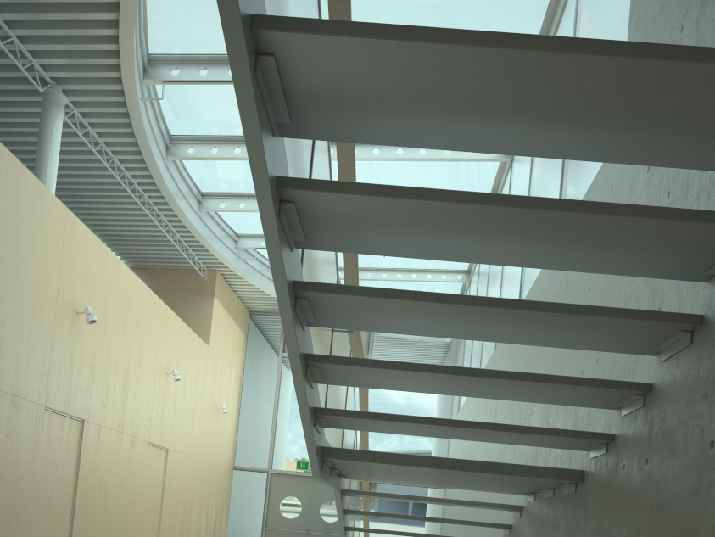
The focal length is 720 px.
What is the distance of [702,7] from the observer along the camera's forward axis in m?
3.38

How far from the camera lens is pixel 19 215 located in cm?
710

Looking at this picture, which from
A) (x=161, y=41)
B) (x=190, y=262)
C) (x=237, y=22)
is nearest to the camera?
(x=237, y=22)

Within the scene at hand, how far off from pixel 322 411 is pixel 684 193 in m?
1.86

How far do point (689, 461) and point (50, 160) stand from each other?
23.5 feet

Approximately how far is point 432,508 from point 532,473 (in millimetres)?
11820

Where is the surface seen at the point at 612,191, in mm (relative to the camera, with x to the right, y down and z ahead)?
(1440, -410, 4376)

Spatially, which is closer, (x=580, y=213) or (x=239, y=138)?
(x=580, y=213)

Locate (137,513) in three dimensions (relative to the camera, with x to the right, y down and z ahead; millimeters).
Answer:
(-3147, 3359, 9792)

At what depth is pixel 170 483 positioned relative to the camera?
11.2 metres

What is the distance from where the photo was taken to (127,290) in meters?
9.61

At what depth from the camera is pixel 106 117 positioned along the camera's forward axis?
8.91m

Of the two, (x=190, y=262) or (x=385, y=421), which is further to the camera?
(x=190, y=262)

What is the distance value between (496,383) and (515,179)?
6594 millimetres

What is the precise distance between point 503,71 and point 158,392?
9.55 m

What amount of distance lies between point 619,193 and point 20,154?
7942 millimetres

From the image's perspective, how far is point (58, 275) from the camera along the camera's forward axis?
7772 millimetres

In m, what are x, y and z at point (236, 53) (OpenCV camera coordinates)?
(-0.29, -0.49, 1.98)

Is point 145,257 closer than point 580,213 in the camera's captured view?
No

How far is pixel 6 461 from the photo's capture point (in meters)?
6.56

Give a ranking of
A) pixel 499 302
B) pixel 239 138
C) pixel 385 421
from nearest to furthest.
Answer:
pixel 499 302 → pixel 385 421 → pixel 239 138

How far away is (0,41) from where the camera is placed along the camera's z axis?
734 centimetres

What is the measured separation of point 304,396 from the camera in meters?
3.34
